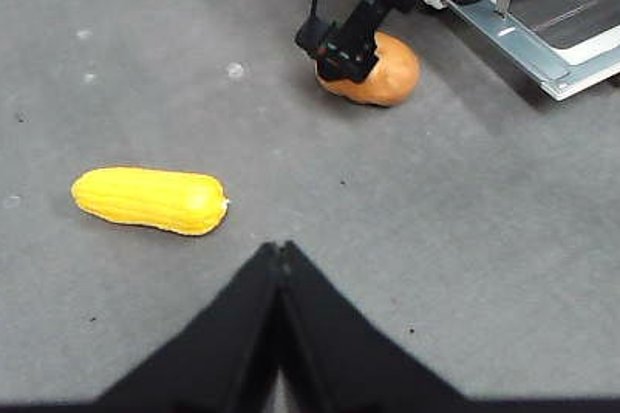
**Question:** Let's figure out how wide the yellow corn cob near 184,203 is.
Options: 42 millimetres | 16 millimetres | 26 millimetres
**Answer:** 42 millimetres

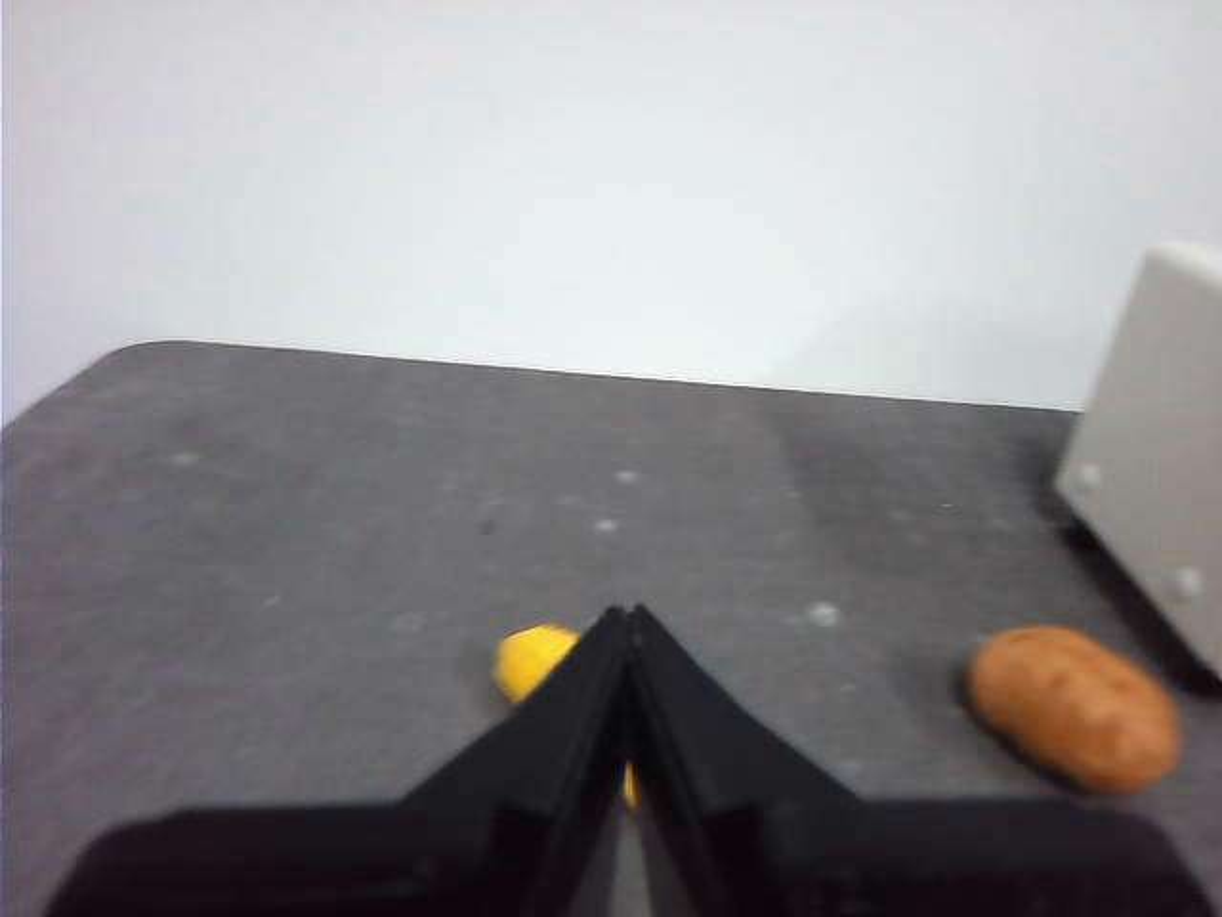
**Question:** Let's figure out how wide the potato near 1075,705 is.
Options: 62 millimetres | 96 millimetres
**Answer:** 62 millimetres

